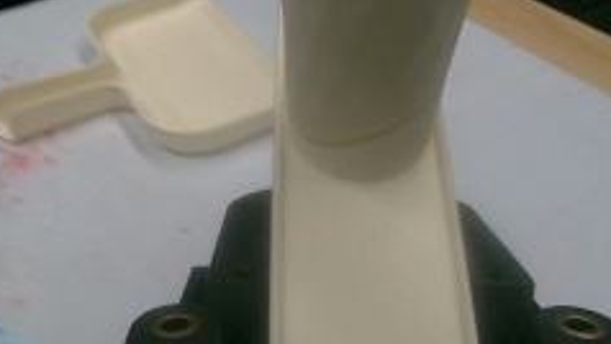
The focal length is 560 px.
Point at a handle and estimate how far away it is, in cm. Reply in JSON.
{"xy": [42, 106], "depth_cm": 32.5}
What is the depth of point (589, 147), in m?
0.323
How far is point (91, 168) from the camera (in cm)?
31.6
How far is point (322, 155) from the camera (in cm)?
9.1
